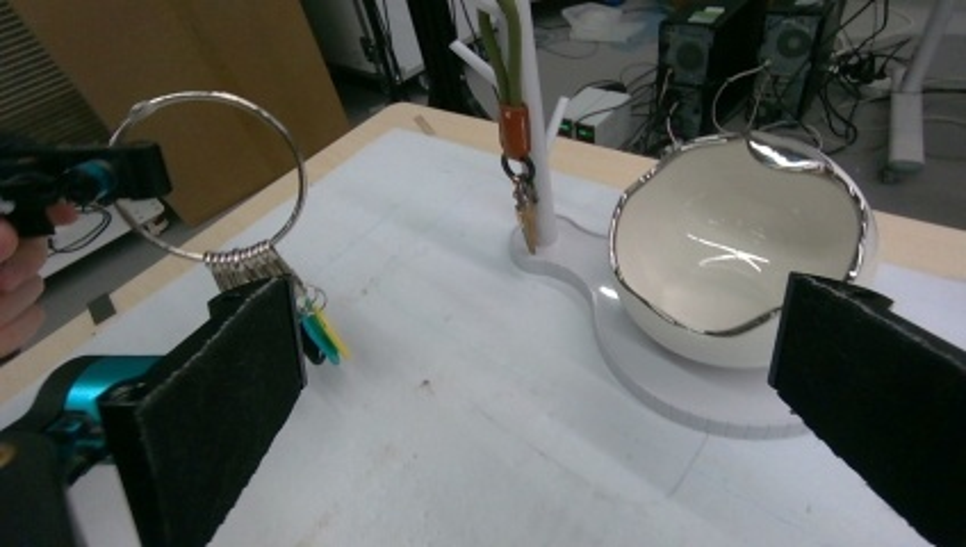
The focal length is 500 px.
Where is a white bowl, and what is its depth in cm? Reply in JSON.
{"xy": [746, 210], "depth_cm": 30.9}
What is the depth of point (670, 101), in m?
1.540
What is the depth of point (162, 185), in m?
0.229
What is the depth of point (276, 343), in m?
0.081
